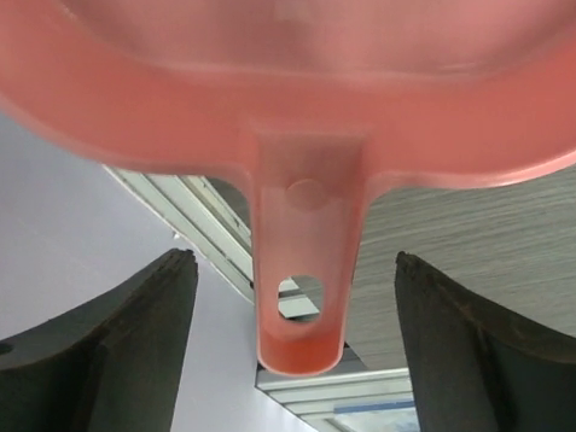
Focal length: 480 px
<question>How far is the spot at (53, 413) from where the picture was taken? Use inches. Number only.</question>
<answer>2.6</answer>
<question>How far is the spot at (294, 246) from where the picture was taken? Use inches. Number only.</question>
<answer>4.7</answer>
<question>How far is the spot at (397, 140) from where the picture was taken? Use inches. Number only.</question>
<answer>4.0</answer>
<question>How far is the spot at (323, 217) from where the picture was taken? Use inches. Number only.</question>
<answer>4.5</answer>
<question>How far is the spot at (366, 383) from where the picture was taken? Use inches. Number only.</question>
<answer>12.1</answer>
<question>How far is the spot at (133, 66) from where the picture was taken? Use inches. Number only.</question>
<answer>4.5</answer>
